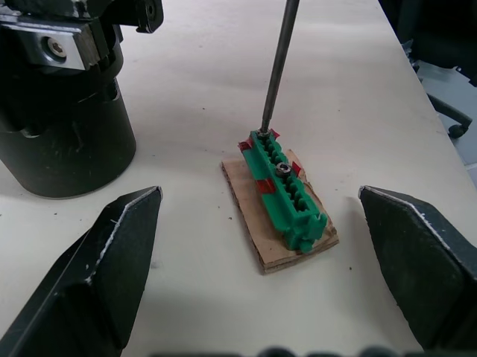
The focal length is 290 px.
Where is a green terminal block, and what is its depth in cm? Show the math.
Location: (295, 216)
Endpoints: (263, 201), (299, 180)
Size in pixels = √((299 - 263)² + (201 - 180)²) = 42 px
True size ≈ 1.3 cm
Distance from the camera = focal length × true size / size in pixels = 290 × 1.3 / 42 = 9.0 cm
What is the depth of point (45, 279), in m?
0.060
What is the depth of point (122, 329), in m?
0.069
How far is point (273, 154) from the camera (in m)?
0.104
